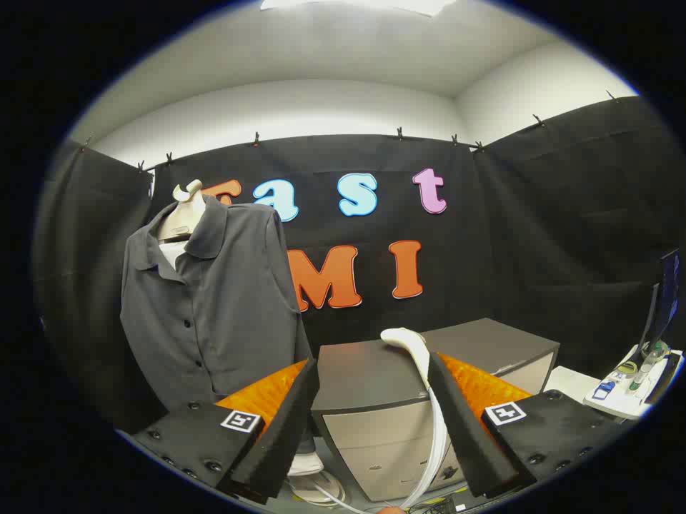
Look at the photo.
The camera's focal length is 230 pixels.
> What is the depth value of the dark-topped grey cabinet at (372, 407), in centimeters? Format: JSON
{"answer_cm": 32.2}
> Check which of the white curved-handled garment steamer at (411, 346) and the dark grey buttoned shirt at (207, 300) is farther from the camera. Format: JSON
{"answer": "white curved-handled garment steamer"}
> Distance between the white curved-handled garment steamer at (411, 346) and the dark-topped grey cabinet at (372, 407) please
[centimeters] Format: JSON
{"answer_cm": 20.1}
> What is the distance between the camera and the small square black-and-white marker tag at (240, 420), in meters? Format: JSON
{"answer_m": 0.061}
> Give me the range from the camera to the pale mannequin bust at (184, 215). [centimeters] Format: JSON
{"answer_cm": 45.3}
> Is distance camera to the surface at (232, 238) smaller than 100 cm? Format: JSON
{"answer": true}
